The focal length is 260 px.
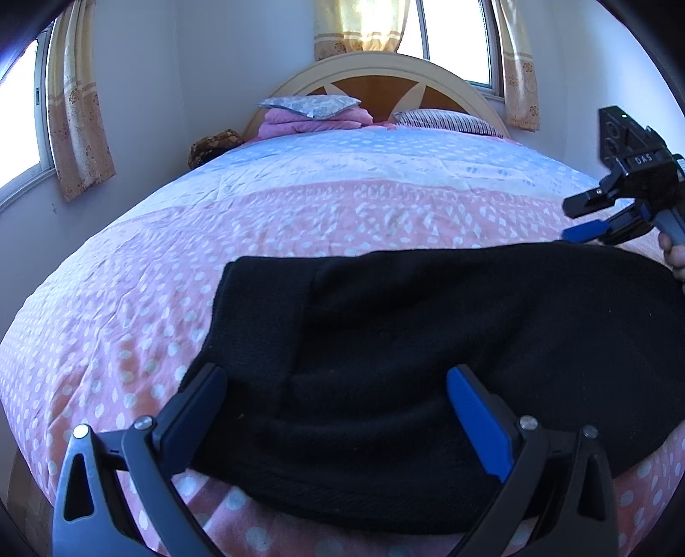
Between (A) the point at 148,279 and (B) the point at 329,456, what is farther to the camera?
(A) the point at 148,279

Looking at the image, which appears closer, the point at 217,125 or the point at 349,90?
the point at 349,90

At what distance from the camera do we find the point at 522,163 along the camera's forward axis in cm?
52.0

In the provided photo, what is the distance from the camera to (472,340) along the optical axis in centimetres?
10.5

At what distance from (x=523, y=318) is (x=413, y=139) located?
33.21 inches

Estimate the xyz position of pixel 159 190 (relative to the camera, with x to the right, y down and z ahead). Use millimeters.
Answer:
(-471, -271, 551)

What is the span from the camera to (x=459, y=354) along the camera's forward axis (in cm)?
10.3

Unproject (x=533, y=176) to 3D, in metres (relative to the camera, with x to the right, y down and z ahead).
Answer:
(0.432, -0.250, 0.406)

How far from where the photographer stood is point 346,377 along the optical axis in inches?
3.87

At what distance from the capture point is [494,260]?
5.17 inches

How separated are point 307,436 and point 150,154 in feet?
5.966

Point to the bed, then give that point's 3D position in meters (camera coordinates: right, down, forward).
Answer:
[214,266], at (-0.099, -0.021, 0.201)

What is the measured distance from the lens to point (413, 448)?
3.07 inches

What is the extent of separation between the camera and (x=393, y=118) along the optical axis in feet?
4.513

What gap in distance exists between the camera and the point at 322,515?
62 millimetres

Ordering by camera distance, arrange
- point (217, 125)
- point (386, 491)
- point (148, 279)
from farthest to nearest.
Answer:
1. point (217, 125)
2. point (148, 279)
3. point (386, 491)

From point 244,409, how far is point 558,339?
15.2 cm

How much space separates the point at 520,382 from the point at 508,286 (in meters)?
0.056
